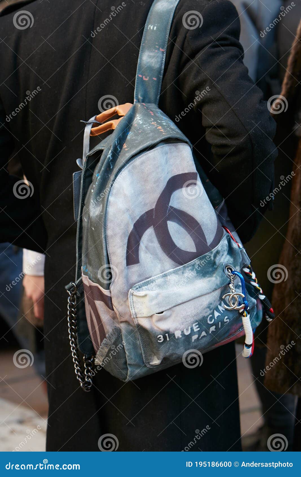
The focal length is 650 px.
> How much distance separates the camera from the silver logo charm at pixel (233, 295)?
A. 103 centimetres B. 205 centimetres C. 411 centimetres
A
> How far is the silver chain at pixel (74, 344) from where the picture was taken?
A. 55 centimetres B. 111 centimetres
B
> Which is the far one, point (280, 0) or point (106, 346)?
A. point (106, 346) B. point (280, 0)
B
